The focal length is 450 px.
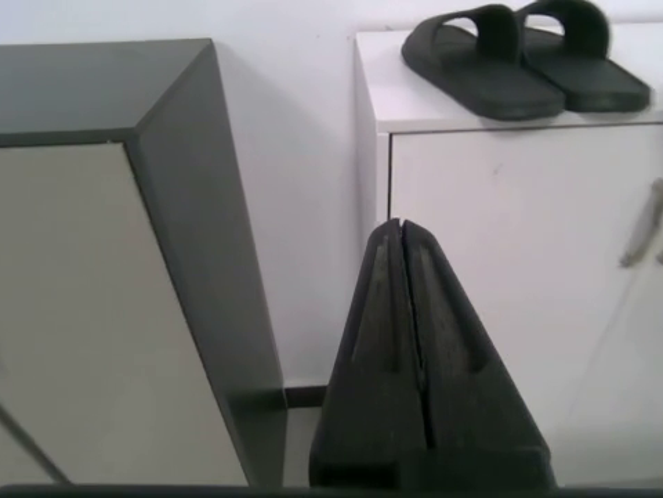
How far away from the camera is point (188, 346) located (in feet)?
1.659

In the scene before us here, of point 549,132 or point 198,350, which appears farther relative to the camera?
point 198,350

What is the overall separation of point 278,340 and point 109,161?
0.652 meters

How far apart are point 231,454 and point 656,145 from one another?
66.2 centimetres

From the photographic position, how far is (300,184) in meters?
0.707

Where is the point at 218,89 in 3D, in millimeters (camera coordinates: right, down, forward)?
(-145, -207, 598)

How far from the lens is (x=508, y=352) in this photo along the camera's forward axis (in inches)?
21.02

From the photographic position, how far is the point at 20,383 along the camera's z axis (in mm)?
551

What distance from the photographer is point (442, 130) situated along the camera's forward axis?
0.358 meters

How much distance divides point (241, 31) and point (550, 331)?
0.523 meters

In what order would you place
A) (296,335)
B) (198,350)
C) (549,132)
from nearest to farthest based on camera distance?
(549,132)
(198,350)
(296,335)

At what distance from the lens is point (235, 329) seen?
2.101 ft

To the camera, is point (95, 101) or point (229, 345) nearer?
point (95, 101)

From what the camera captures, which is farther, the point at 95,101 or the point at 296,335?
the point at 296,335

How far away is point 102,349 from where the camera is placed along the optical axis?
1.670 feet

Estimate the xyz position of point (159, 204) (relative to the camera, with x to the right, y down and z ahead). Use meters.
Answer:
(-0.148, -0.039, 0.402)

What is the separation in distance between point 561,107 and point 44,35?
23.45 inches

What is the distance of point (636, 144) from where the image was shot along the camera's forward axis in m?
0.368

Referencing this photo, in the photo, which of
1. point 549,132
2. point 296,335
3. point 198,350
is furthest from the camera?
point 296,335

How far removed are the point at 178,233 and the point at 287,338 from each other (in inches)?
21.96

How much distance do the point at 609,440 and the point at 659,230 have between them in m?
0.464

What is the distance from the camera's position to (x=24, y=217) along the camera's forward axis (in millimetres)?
399

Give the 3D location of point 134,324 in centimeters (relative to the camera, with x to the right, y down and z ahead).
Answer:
(-20.4, 7.9, 48.3)
